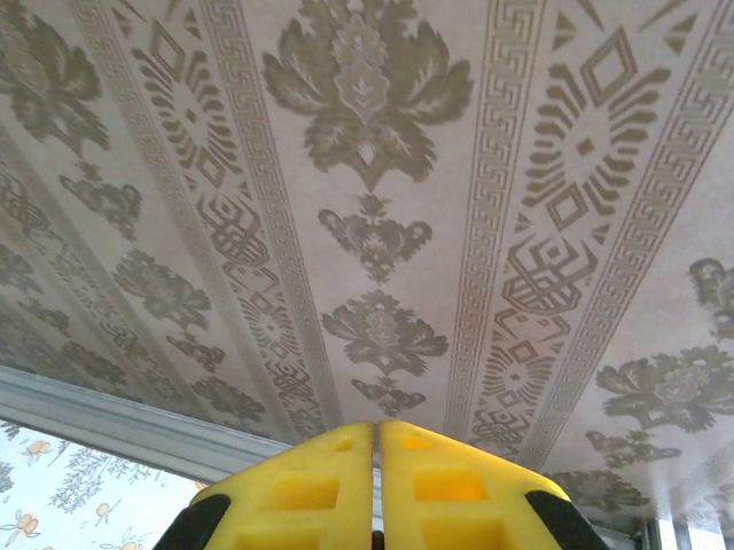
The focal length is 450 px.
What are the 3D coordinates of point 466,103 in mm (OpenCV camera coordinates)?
(30, -53, 138)

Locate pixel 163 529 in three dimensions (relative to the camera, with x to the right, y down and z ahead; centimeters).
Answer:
(-15.2, 18.8, 32.5)

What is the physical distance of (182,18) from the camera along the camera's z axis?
0.143 metres

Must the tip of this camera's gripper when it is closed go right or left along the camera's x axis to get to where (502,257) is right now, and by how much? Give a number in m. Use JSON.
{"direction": "right", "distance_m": 0.051}

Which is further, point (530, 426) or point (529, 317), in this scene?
point (530, 426)

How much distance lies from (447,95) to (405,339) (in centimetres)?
13.3

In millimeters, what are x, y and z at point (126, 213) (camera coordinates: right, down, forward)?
(-124, -31, 227)

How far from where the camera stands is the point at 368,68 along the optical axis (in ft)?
0.454

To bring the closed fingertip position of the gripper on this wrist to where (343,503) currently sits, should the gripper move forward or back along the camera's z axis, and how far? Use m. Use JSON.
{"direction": "back", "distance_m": 0.031}

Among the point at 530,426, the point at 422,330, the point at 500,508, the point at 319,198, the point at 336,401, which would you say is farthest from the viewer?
the point at 336,401

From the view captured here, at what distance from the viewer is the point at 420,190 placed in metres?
0.166

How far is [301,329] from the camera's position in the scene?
25.8 centimetres

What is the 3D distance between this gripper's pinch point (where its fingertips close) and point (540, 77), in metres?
0.108

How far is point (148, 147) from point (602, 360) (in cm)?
22.2

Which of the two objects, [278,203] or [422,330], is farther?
[422,330]

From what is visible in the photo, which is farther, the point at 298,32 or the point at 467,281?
the point at 467,281

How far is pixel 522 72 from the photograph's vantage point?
0.127 meters

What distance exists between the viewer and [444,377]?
252mm

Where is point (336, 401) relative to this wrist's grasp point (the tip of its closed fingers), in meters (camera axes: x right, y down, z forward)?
(-0.025, 0.053, 0.221)

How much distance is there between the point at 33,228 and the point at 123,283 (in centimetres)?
5.8

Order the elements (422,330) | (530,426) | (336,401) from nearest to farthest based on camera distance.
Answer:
(422,330) < (530,426) < (336,401)

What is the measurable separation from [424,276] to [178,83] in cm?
12.3

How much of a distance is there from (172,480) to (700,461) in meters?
0.357

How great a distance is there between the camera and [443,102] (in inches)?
5.49

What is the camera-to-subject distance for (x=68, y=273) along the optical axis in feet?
0.955

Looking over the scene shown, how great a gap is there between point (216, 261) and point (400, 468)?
18.8 cm

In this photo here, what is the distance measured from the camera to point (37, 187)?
9.13 inches
